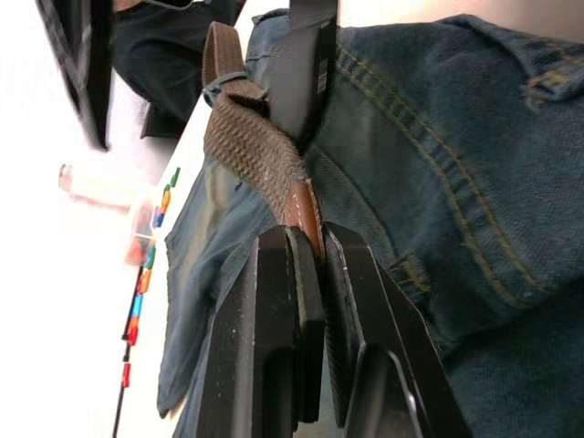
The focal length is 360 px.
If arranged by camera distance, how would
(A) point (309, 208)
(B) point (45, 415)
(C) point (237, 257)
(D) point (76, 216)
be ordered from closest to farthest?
(A) point (309, 208), (C) point (237, 257), (B) point (45, 415), (D) point (76, 216)

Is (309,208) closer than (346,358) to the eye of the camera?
No

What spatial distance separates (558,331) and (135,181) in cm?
80.9

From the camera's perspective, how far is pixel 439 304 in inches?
5.08

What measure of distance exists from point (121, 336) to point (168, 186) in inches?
11.40

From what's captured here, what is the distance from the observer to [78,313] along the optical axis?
2.111 feet

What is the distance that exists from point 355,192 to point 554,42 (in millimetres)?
103

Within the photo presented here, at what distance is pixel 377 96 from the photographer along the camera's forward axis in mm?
205

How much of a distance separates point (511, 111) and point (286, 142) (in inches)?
3.22

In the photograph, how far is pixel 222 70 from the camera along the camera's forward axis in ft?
0.56

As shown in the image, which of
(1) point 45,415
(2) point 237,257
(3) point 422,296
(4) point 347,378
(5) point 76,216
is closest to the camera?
(4) point 347,378

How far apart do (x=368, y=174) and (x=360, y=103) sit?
0.172 ft

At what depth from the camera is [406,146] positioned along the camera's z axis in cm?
17.0

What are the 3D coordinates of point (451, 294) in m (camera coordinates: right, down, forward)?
(0.057, 0.027, 0.127)

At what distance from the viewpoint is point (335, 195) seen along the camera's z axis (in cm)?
20.8

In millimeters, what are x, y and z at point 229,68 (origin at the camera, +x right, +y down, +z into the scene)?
(-30, -73, 174)

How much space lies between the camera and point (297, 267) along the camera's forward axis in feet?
0.24

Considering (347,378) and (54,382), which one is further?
(54,382)

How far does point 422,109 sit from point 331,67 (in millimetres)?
58

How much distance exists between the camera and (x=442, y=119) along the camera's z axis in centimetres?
15.4

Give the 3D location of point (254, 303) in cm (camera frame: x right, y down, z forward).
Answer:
(-0.6, 1.5, 6.3)

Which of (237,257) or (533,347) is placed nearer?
(533,347)

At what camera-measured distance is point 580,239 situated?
0.10 m
